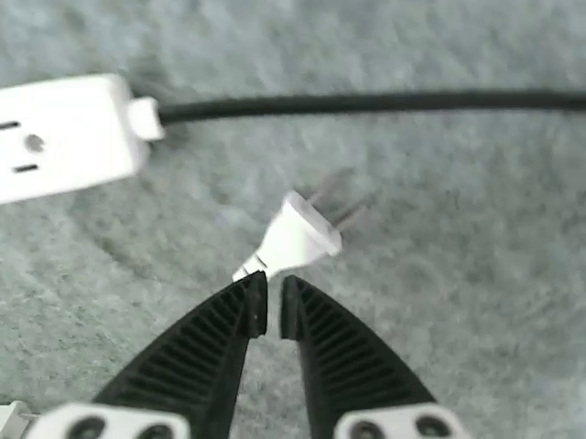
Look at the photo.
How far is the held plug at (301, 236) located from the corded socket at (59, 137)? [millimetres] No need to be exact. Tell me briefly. I get 76 mm.
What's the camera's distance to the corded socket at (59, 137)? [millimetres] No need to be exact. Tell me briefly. 117 mm or so.
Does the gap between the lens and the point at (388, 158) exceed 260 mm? No.
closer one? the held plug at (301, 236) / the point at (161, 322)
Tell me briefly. The held plug at (301, 236) is closer.
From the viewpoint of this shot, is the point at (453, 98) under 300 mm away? Yes.
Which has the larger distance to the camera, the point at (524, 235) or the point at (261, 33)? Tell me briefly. The point at (524, 235) is farther.
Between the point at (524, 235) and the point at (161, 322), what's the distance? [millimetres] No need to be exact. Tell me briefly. roughly 146 mm
